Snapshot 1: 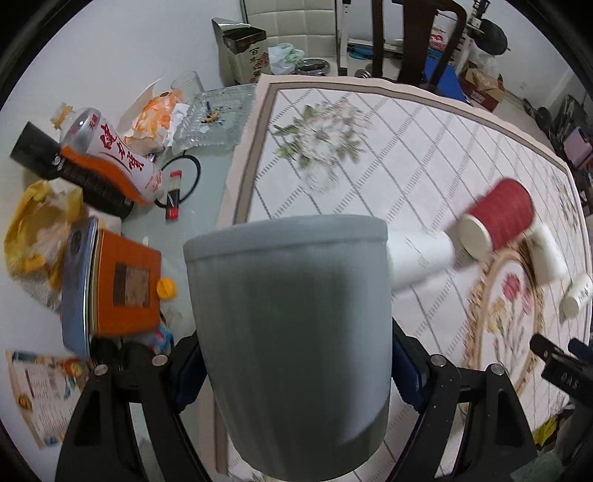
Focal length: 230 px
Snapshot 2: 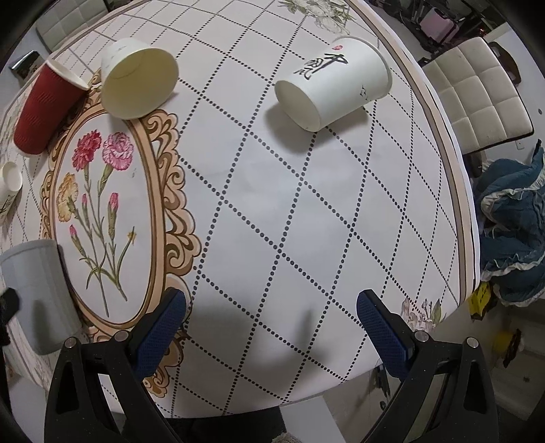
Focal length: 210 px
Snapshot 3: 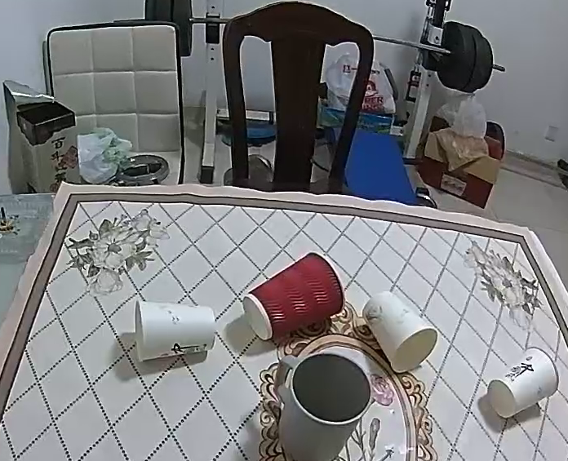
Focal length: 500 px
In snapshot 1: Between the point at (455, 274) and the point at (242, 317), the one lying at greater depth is the point at (455, 274).
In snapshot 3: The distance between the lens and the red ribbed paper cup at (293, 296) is 60.7 cm.
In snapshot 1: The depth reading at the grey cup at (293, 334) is 6.1 cm.
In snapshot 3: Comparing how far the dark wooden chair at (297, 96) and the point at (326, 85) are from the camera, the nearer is the dark wooden chair at (297, 96).
